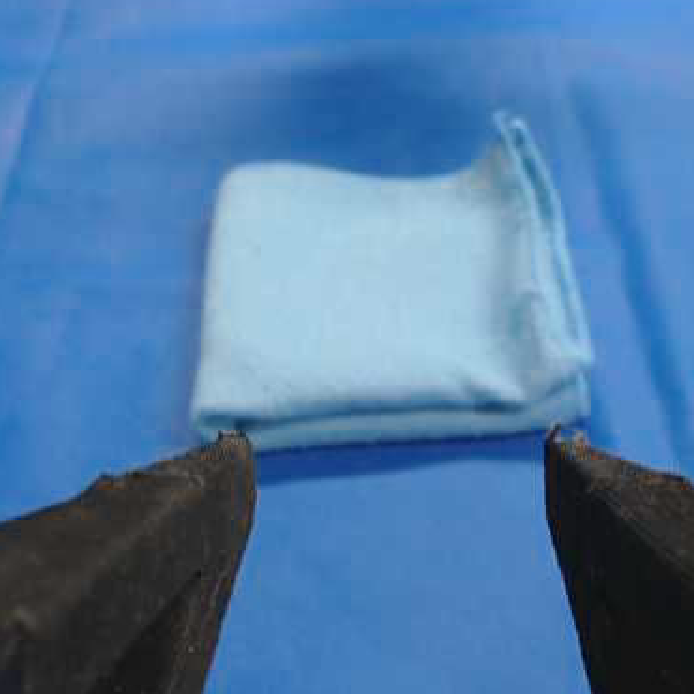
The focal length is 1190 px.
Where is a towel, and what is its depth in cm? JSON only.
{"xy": [379, 308], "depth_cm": 45.3}
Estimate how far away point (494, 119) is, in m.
0.561
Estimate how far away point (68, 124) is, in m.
0.589
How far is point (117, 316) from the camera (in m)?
0.480
